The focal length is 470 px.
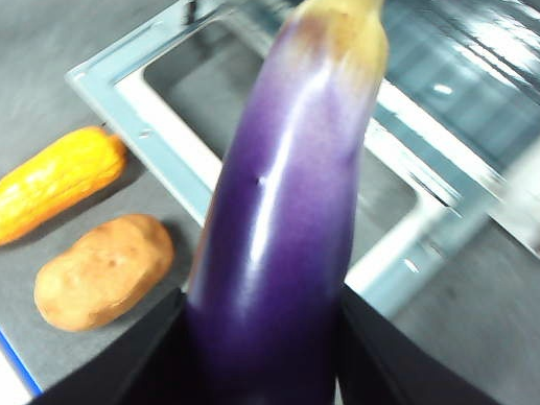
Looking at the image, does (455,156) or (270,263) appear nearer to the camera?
(270,263)

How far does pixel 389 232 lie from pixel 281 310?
11.40 inches

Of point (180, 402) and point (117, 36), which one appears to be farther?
point (117, 36)

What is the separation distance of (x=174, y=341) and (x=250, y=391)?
0.021m

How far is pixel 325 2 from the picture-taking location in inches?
3.84

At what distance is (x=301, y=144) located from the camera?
0.088 meters

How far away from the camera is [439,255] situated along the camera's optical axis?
0.357m

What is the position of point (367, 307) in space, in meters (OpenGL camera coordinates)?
(0.022, -0.024, -0.107)

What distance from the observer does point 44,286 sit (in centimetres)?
29.8

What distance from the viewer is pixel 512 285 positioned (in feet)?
1.147

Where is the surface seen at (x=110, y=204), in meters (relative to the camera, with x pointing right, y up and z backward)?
(-0.127, -0.001, -0.370)

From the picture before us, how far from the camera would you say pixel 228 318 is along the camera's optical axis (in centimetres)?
8.7

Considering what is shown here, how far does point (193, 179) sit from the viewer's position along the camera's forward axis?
0.340 m

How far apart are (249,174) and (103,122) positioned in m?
0.344

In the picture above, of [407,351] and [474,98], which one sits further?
[474,98]

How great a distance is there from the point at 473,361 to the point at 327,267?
28.8cm

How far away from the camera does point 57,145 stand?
35.4 centimetres

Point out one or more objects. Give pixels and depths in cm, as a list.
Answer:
- eggplant (279, 252): 8.6 cm
